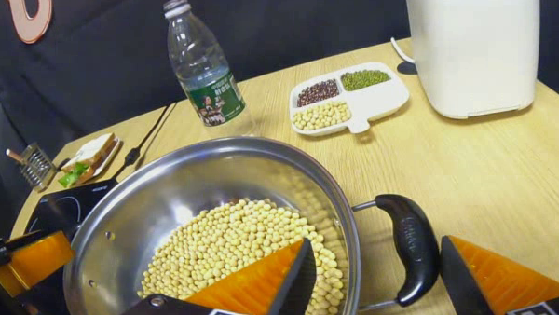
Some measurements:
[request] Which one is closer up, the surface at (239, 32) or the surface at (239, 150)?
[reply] surface at (239, 150)
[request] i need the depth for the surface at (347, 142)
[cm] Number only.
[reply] 30.7
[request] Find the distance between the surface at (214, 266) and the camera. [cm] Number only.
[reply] 22.7
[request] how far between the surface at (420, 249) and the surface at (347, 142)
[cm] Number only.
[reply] 19.5
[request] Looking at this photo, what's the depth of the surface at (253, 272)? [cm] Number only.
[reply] 12.4
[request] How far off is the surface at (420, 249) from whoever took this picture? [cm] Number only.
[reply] 12.5
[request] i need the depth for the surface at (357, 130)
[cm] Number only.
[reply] 28.8
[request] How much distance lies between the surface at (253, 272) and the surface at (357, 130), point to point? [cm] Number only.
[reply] 20.8
